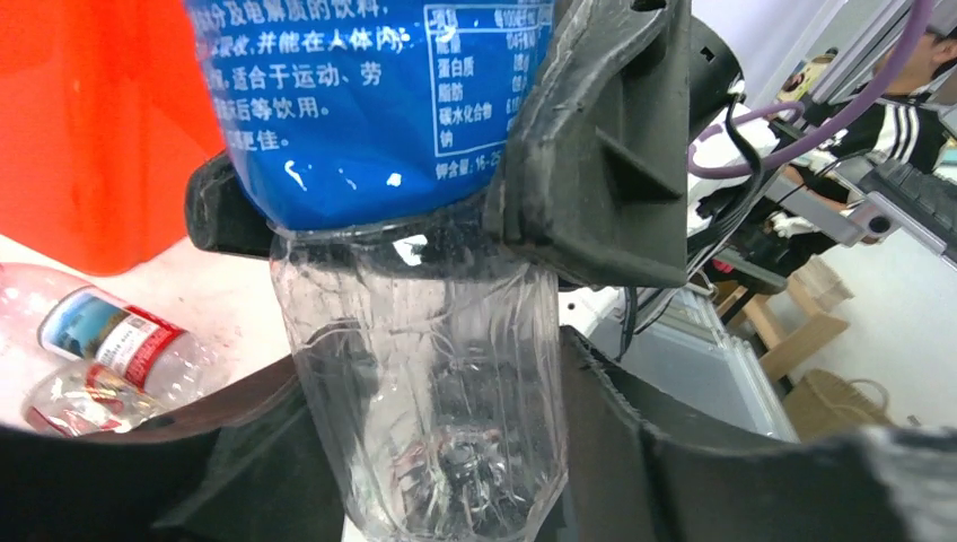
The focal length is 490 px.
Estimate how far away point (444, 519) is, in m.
0.10
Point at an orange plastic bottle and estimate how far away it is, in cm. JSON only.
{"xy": [107, 121], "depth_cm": 37.9}
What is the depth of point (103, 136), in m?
0.39
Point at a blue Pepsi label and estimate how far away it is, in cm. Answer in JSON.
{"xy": [370, 89], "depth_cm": 6.3}
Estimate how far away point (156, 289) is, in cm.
50.6
